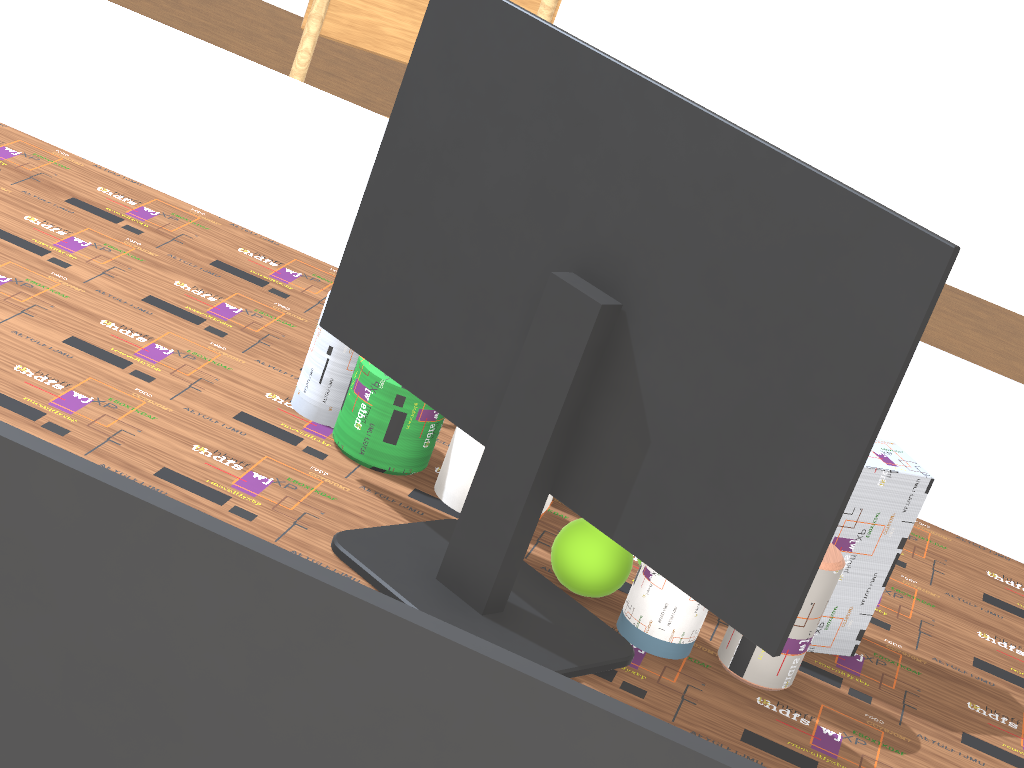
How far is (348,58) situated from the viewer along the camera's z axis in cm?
628.3

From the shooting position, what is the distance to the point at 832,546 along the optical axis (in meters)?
1.768

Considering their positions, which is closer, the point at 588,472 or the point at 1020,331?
the point at 588,472

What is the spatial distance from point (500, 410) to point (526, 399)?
0.092 feet

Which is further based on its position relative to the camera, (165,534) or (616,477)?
(616,477)

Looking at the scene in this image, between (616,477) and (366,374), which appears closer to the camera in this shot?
(616,477)

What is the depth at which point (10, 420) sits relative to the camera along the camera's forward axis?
174.5 centimetres

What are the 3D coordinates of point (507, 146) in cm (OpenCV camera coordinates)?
(-0.4, -18.5, 169.6)

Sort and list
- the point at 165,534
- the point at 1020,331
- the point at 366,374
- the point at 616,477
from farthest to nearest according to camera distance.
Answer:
1. the point at 1020,331
2. the point at 366,374
3. the point at 616,477
4. the point at 165,534

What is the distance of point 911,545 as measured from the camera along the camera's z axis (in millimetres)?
2198

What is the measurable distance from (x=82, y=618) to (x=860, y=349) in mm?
553

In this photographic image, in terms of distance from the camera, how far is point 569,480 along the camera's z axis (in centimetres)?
166.4

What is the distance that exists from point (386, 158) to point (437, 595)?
0.363 metres

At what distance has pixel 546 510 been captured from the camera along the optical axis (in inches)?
76.99

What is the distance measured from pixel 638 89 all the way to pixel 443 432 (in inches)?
20.90

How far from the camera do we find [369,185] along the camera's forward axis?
70.79 inches

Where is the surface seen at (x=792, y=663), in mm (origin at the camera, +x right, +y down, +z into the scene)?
(227, 226, 1763)

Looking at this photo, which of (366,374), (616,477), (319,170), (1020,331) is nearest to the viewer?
(616,477)

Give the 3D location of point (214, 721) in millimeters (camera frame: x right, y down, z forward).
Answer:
(-194, 221, 1423)

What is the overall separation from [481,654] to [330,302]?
545mm

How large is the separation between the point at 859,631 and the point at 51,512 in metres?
0.771

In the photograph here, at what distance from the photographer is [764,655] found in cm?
175.4

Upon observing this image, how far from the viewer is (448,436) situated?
203.7cm
